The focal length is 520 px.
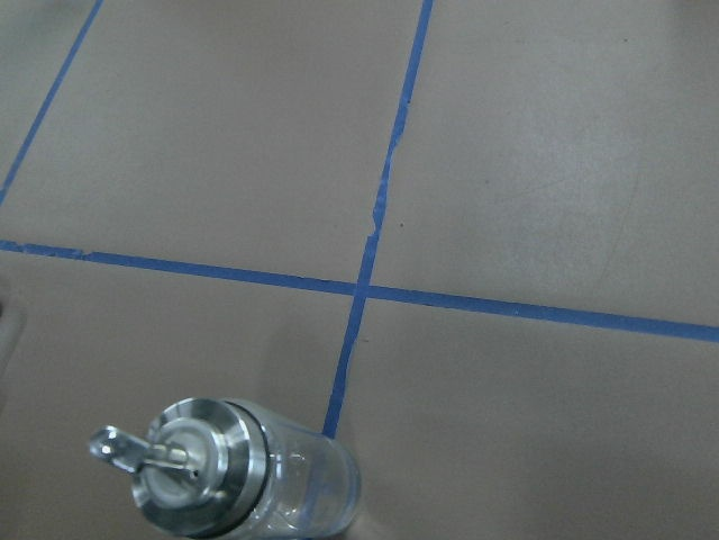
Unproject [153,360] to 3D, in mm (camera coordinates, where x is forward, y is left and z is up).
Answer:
(410, 164, -73)

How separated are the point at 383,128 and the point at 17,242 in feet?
1.19

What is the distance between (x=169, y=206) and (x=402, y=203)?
8.39 inches

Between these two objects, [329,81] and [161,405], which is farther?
[329,81]

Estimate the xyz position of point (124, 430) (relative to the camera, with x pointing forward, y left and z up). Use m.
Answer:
(0.390, 0.178, -0.121)

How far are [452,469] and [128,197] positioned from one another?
369 mm

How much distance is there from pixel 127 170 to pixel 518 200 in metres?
0.36

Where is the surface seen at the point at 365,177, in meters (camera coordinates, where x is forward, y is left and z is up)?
(0.436, -0.004, 0.077)

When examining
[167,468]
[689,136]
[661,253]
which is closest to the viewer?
[167,468]

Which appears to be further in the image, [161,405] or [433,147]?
[433,147]

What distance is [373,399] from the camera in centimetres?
36.1

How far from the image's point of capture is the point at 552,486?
1.037 feet

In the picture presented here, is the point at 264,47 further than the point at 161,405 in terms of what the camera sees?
Yes

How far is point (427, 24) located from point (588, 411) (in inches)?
14.50

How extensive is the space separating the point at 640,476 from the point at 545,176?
0.712ft

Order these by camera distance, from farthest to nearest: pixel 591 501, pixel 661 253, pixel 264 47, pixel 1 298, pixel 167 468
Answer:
pixel 264 47 > pixel 1 298 > pixel 661 253 > pixel 591 501 > pixel 167 468

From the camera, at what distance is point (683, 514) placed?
296mm

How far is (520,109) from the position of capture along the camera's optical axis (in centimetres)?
43.0

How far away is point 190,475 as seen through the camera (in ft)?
0.64

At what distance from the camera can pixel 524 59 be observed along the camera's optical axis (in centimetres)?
45.0

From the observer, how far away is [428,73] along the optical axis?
1.529ft

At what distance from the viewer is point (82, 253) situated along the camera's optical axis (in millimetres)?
469

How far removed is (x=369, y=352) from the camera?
374 mm
